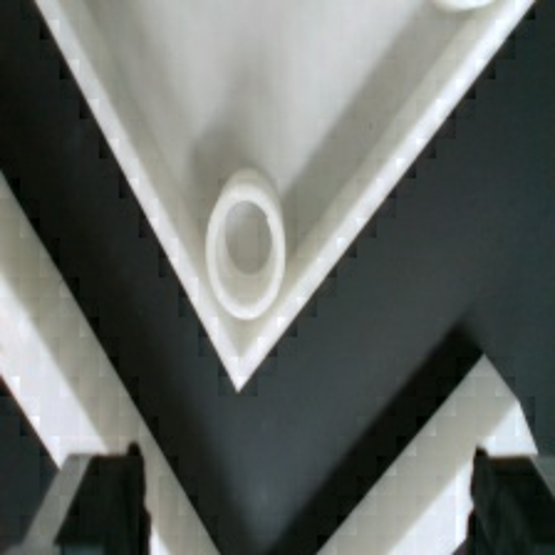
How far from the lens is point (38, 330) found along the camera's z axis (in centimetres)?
16.3

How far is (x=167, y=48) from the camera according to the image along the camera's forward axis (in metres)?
0.17

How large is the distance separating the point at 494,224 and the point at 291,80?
10.7cm

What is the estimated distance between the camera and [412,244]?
0.629 feet

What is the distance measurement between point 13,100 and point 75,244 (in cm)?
4.3

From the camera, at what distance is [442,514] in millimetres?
183

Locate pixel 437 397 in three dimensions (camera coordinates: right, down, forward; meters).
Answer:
(0.082, 0.037, 0.206)

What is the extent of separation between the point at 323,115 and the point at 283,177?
0.079 ft

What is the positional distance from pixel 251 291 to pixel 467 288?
10.9 centimetres

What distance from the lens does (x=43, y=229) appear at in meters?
0.18

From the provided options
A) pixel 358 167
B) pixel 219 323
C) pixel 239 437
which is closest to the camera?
pixel 219 323

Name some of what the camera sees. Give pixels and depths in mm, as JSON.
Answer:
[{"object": "panel", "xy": [149, 149], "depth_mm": 167}, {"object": "round socket", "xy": [246, 239], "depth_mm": 186}]

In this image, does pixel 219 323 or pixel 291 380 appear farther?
pixel 291 380

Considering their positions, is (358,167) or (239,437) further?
(239,437)

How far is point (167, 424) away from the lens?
0.660 ft

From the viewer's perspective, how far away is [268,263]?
0.17 metres

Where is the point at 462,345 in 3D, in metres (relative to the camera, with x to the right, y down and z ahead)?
(0.093, 0.021, 0.202)

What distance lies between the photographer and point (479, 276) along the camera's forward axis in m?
0.20
